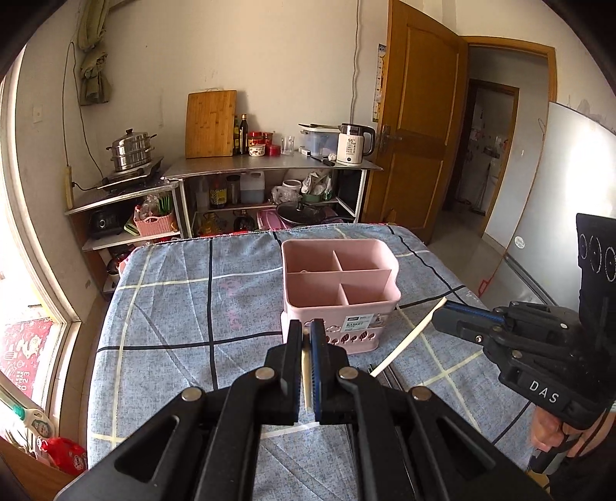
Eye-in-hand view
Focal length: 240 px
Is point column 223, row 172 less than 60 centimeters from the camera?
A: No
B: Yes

A: No

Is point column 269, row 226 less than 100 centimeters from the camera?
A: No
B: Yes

A: No

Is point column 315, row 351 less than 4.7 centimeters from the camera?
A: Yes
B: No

B: No

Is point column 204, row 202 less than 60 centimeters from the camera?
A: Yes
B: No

B: No

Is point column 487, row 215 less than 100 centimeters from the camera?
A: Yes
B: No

B: No

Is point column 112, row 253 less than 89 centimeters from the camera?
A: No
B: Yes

A: No

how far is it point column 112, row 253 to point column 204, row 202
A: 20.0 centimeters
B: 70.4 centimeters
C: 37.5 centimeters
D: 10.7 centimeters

B: 70.4 centimeters

